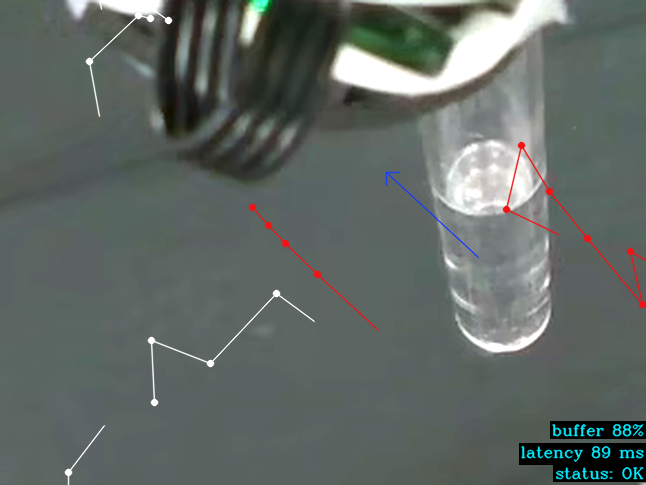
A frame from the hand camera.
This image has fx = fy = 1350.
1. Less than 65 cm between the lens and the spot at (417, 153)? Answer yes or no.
yes
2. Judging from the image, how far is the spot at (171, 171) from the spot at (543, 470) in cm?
approximately 17.9 cm
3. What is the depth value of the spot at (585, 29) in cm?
approximately 48.6 cm
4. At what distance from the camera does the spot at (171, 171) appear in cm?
approximately 48.9 cm
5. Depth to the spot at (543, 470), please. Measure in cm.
approximately 39.2 cm
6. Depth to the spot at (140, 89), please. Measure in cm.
approximately 51.6 cm
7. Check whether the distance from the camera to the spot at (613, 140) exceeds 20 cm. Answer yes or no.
yes
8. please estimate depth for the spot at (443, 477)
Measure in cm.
approximately 39.7 cm
